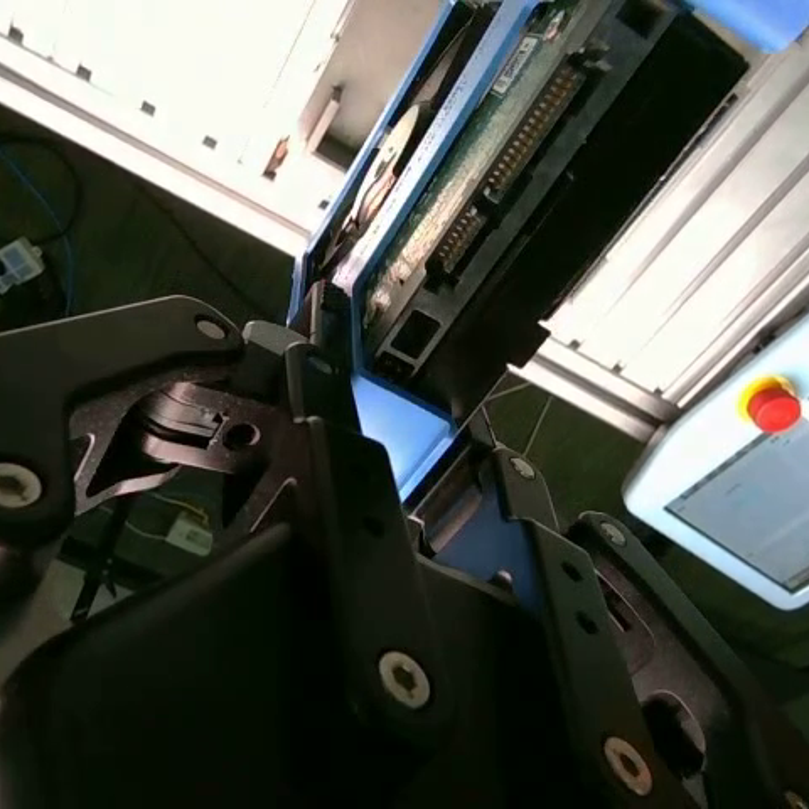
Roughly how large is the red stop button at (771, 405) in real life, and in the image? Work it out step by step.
True span: about 3.1 cm
Opposite edges: (756, 391), (791, 425)
Span in pixels = sqrt((791 - 756)^2 + (425 - 391)^2) = 49 px
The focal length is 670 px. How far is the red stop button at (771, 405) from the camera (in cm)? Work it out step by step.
Depth = focal length * true span / span in pixels = 670 * 3.1 / 49 = 42.4 cm
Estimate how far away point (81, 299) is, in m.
1.372
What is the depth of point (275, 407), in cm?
11.2
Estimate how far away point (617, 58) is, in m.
0.108
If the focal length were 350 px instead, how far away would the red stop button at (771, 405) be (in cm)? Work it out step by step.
Depth = focal length * true span / span in pixels = 350 * 3.1 / 49 = 22.1 cm
